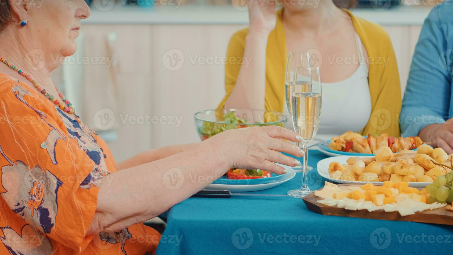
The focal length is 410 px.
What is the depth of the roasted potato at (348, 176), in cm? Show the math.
Opposite edges: (340, 176), (356, 178)
Real size: about 3.6 cm
Size in pixels = sqrt((356 - 340)^2 + (178 - 176)^2) = 16 px
Distance from the camera = focal length * real size / size in pixels = 410 * 3.6 / 16 = 92.2 cm
